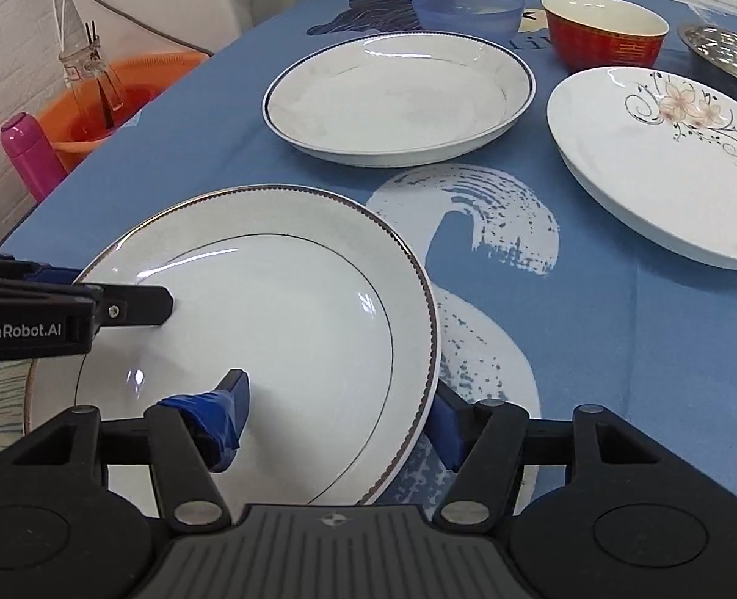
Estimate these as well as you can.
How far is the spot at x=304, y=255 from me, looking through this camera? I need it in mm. 179 millimetres.
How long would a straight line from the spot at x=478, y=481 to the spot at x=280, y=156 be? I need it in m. 0.257 metres.
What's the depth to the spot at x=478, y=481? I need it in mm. 68 millimetres.
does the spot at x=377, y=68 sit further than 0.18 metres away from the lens Yes.
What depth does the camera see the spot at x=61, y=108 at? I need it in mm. 641 millimetres.
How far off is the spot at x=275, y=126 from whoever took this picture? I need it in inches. 10.1 inches.
